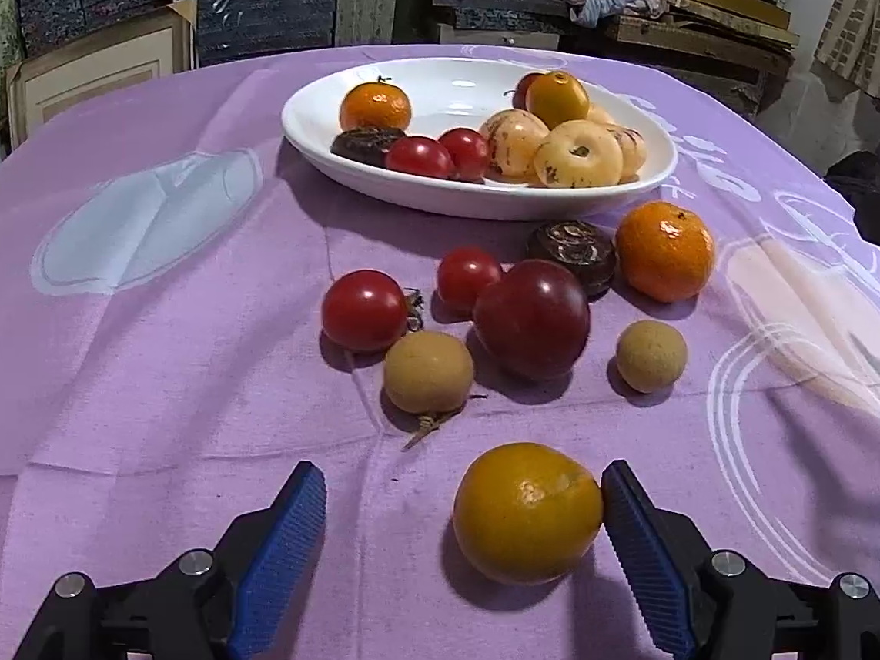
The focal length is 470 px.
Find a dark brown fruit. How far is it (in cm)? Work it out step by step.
Location: (573, 246)
Edges: (539, 226), (613, 276)
Span in the image = √((613 − 539)² + (276 − 226)²) = 89 px
Actual span ≈ 3.9 cm
Depth = focal length × actual span / span in the image = 470 × 3.9 / 89 = 20.6 cm
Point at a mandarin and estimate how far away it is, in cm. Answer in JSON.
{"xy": [664, 250], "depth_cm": 18.5}
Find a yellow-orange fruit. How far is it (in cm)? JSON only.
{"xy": [527, 512], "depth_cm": 10.0}
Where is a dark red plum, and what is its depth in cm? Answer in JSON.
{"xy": [533, 318], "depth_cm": 14.9}
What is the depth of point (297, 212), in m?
0.231
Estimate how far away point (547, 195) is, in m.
0.194
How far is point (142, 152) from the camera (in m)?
0.299
